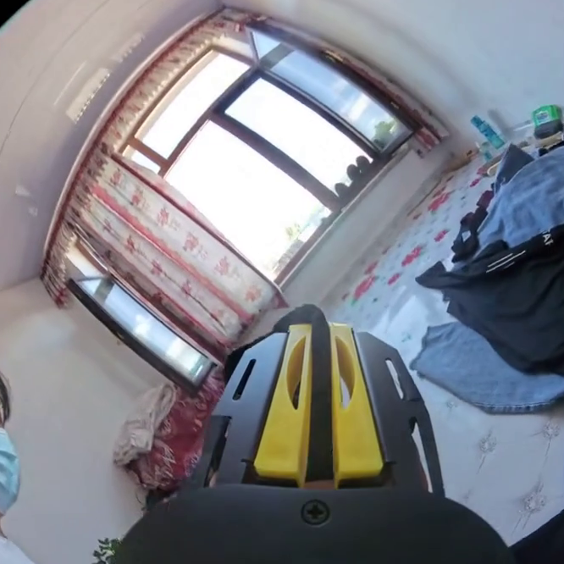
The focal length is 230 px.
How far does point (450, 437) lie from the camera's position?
342mm

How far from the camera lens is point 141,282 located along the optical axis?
6.455 feet

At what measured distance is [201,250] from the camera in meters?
1.885

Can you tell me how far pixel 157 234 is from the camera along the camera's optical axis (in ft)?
6.168

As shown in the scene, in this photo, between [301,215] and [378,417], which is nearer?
[378,417]

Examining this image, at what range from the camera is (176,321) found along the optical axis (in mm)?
1981

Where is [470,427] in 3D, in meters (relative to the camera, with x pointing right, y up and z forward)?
(0.384, -0.278, 0.319)

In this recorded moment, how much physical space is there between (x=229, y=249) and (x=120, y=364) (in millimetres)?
1540

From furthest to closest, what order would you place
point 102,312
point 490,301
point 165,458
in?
point 102,312 > point 165,458 > point 490,301

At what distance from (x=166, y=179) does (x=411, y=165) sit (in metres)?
2.158

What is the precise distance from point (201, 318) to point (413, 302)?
1.698m

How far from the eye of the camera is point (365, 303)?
129.2 cm

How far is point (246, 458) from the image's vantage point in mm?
54

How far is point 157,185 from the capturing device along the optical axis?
1.807 m

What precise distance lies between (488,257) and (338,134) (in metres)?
1.961

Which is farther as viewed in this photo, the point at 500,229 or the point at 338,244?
the point at 338,244

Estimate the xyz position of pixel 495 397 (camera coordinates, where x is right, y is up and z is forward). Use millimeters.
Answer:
(432, -212, 311)

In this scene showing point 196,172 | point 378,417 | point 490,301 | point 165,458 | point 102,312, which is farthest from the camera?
point 196,172

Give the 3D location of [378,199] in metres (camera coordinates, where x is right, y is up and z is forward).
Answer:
(0.757, 0.694, 1.790)

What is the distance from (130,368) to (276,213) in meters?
1.990

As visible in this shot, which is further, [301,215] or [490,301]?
[301,215]

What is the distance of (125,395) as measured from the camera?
67.76 inches

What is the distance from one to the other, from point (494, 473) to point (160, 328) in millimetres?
2357
